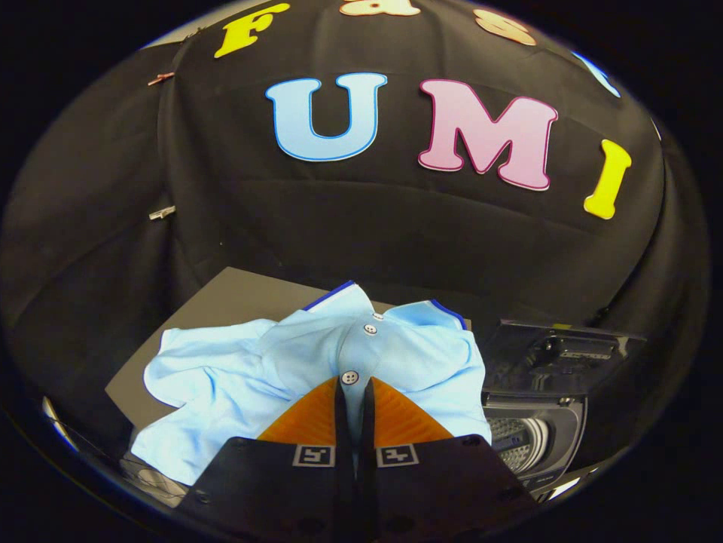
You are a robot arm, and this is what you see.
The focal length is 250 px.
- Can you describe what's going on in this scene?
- A gripper with orange fingers is reaching toward a piece of clothing laid out in front of a black cloth backdrop. Colorful cut-out letters decorate the backdrop, and a small machine with an open lid sits to the right.
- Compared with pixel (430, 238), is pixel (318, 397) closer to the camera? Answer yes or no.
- Yes
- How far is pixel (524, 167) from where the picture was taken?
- 50.2 cm
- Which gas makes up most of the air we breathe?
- Nitrogen
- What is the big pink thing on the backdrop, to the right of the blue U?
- It is a cut-out letter M.
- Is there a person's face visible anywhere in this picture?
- No, there is no face visible in the picture.
